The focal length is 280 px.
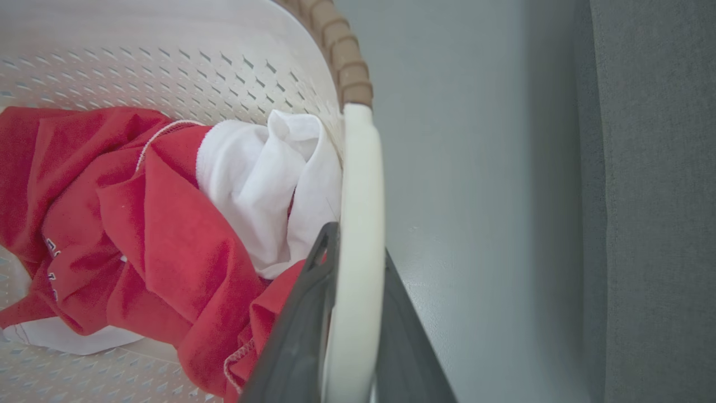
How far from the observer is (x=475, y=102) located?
0.762ft

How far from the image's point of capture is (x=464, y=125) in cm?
23.0

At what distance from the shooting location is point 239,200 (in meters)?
0.143

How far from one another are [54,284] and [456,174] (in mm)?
291

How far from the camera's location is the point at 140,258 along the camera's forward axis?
14.6 cm

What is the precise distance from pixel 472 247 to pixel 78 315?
0.286 m

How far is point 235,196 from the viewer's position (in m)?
0.145

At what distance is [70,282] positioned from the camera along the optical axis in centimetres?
16.4

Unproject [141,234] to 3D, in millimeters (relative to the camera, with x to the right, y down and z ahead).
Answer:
(-119, 6, 148)

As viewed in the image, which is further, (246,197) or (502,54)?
(502,54)

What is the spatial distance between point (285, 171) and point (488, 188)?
165mm

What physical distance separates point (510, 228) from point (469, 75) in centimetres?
13.5

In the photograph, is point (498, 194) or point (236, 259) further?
point (498, 194)

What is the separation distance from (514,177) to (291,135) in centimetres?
18.3

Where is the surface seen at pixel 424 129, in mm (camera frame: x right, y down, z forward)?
(56, -80, 236)

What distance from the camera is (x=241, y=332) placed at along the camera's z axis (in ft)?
0.469

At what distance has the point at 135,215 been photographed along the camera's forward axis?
0.487 feet

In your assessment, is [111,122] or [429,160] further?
[429,160]

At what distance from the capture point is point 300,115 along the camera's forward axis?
0.145 metres

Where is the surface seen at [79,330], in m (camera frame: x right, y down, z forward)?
(-0.191, 0.074, 0.177)

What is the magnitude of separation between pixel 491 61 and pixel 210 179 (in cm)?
24.4
